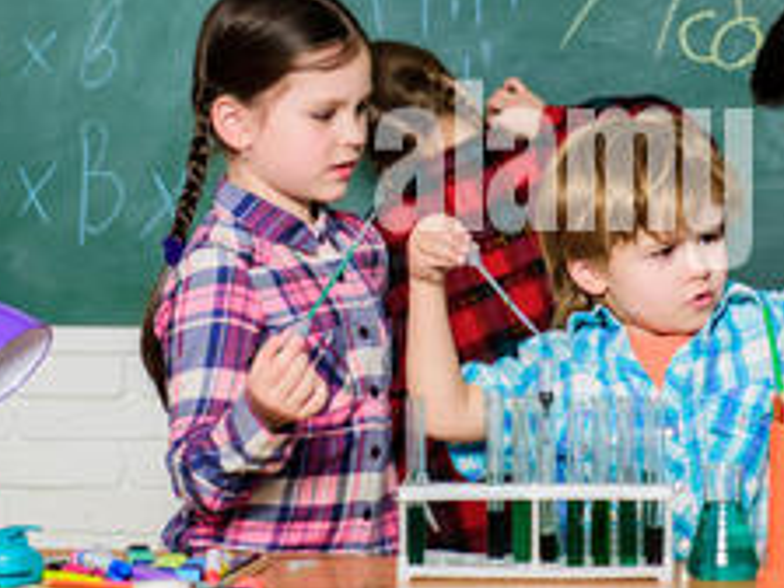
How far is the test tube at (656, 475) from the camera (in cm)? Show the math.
Edges: (650, 403), (659, 563)
True size ≈ 15.5 cm
Size in pixels = √((659 − 650)² + (563 − 403)²) = 160 px
Focal length ≈ 1720 px
Distance = focal length × true size ÷ size in pixels = 1720 × 15.5 ÷ 160 = 166.6 cm
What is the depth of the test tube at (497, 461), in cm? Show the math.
Edges: (497, 397), (497, 558)
True size ≈ 15.6 cm
Size in pixels = 558 − 397 = 161 px
Distance = focal length × true size ÷ size in pixels = 1720 × 15.6 ÷ 161 = 166.7 cm
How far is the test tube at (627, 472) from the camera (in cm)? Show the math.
Edges: (624, 396), (622, 567)
True size ≈ 16.7 cm
Size in pixels = √((624 − 622)² + (567 − 396)²) = 171 px
Distance = focal length × true size ÷ size in pixels = 1720 × 16.7 ÷ 171 = 168.0 cm
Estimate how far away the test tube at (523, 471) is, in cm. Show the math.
Edges: (525, 399), (525, 564)
True size ≈ 15.9 cm
Size in pixels = 564 − 399 = 165 px
Distance = focal length × true size ÷ size in pixels = 1720 × 15.9 ÷ 165 = 165.7 cm
